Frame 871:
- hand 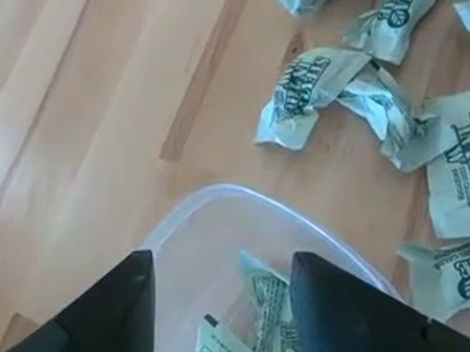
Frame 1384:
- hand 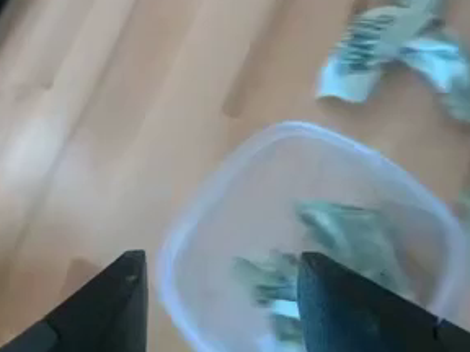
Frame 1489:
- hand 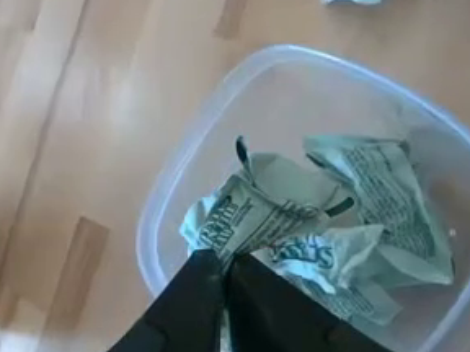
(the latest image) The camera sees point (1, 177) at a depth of 292 mm.
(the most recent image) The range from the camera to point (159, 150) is 234 mm.
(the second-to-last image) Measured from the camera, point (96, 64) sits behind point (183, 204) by 65 mm.
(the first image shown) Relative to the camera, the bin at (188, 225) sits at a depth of 236 mm.
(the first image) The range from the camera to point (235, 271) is 220 mm.
